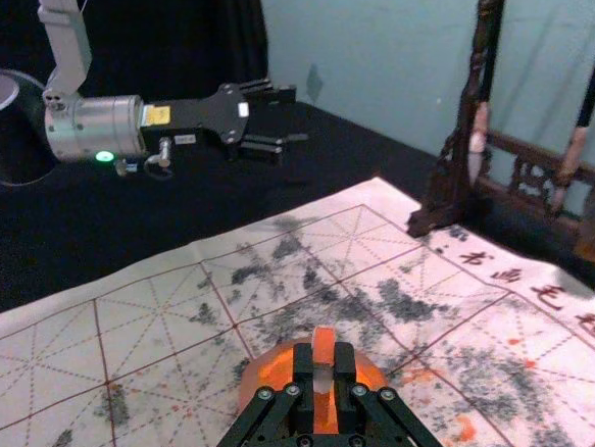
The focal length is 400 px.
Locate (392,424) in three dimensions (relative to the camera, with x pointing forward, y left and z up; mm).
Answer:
(118, -28, -60)

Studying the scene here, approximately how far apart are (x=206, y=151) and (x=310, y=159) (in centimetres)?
17.6

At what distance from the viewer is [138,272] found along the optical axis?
39.1cm

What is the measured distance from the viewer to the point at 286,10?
2.645 ft

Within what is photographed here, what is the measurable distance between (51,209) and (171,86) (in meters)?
0.495

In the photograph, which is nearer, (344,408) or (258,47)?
(344,408)

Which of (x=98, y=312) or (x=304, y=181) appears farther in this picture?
(x=304, y=181)

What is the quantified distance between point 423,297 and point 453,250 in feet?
0.242

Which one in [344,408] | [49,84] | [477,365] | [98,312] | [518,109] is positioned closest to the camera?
[344,408]

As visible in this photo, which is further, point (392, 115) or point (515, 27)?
point (392, 115)

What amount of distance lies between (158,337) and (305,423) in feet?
0.719

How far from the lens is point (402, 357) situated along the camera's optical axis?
0.280 meters

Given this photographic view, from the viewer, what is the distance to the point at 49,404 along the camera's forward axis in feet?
0.903

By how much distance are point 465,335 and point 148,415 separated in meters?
0.222

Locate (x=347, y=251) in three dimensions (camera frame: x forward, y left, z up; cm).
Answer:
(39.2, -4.9, -2.7)

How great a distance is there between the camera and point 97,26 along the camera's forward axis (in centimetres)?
79.8

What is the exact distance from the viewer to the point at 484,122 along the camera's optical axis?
1.084ft

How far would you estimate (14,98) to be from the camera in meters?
0.327

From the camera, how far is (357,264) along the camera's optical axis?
0.374 m

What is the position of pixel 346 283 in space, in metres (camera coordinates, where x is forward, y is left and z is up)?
(0.353, -0.043, -0.053)

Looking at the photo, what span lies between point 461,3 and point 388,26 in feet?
0.434

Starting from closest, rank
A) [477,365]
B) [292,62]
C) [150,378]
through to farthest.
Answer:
[477,365] → [150,378] → [292,62]

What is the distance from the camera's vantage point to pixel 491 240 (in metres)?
0.381
